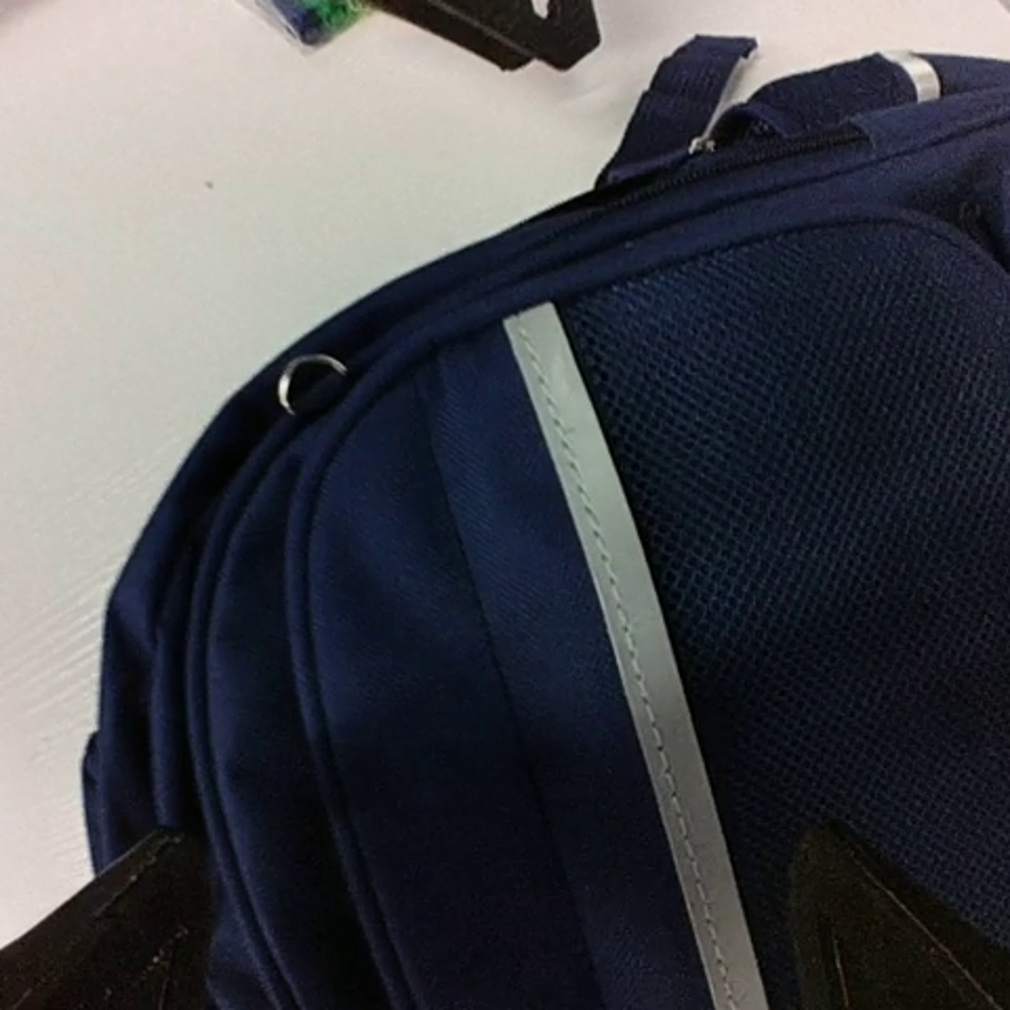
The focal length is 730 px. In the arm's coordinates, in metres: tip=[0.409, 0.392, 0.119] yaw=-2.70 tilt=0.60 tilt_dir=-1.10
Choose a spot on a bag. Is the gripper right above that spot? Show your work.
Bag: pixel (729, 514)
Spot straight below the gripper: (522, 812)
Offset right in the picture ≈ 0.036 m
Offset up in the picture ≈ 0.054 m
Picture right, in the arm's axes = (cos(yaw), sin(yaw)) = (cos(-2.70), sin(-2.70)) = (-0.904, -0.427)
Picture up, in the arm's axes = (-sin(yaw), cos(yaw)) = (0.427, -0.904)
Move = offset right * picture right + offset up * picture up = 0.036 * (-0.904, -0.427) + 0.054 * (0.427, -0.904) = (-0.009, -0.064) m
New position = tip + move = (0.409, 0.392) + (-0.009, -0.064) = (0.400, 0.328) m
Distance to move = sqrt((-0.009)^2 + (-0.064)^2) = 0.065 m
Lined up (within 0.02 m)? 0.065 >= 0.02, so no
